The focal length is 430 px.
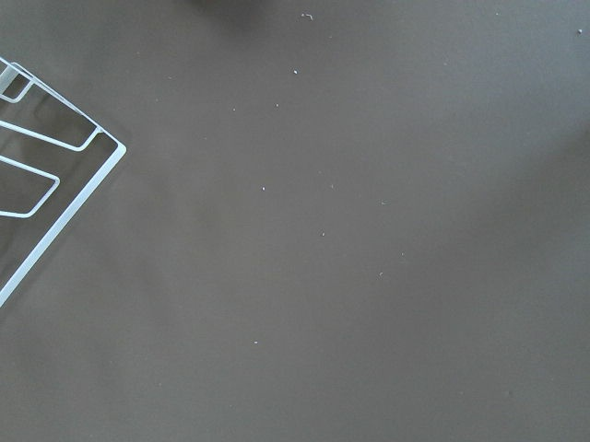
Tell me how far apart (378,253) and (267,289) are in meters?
0.101

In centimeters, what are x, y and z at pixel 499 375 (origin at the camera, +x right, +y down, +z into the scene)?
(17.0, 12.7, 35.8)

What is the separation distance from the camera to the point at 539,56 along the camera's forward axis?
38.6 cm

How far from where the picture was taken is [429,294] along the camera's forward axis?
14.43 inches

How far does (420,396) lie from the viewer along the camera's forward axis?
358mm

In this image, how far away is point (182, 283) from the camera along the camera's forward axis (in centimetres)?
37.2

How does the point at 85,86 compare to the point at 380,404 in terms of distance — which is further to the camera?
the point at 85,86

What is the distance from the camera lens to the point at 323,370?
1.187ft

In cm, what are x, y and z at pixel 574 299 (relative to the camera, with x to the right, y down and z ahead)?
(23.7, 6.5, 36.3)

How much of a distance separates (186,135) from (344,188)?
0.489 ft

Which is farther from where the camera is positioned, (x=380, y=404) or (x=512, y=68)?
(x=512, y=68)

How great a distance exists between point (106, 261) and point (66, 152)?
0.105m

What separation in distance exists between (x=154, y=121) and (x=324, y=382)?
0.274 metres

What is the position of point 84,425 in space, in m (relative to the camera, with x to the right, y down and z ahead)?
(-0.178, 0.171, 0.361)

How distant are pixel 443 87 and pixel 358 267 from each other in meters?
0.180

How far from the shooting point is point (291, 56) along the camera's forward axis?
0.391m

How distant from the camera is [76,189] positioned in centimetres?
38.2

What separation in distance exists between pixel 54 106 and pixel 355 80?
27.4 cm

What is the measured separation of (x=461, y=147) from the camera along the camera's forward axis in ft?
1.244

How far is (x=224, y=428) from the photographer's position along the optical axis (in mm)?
359
